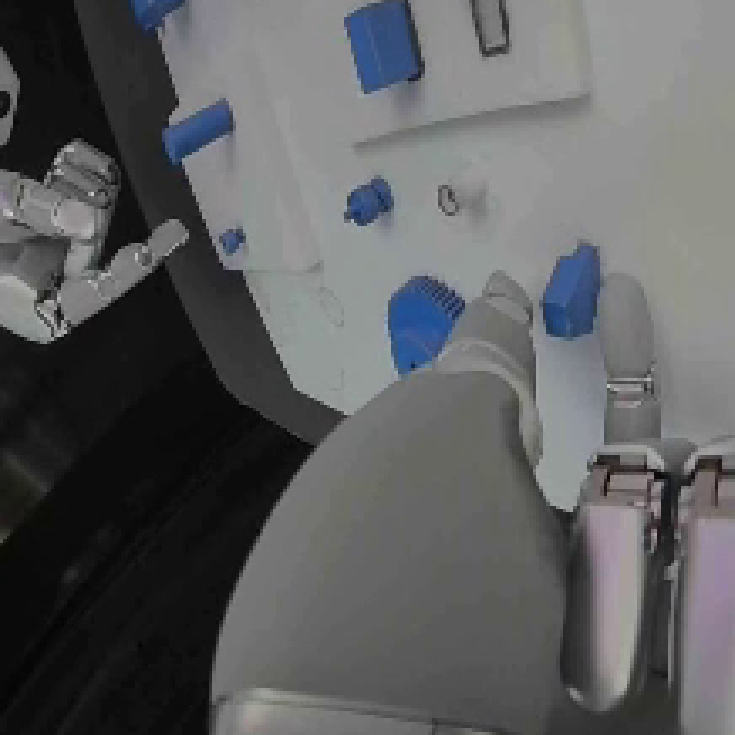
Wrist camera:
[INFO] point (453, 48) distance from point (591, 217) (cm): 6.2
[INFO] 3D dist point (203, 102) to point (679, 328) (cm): 28.8
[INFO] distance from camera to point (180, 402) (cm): 155.5
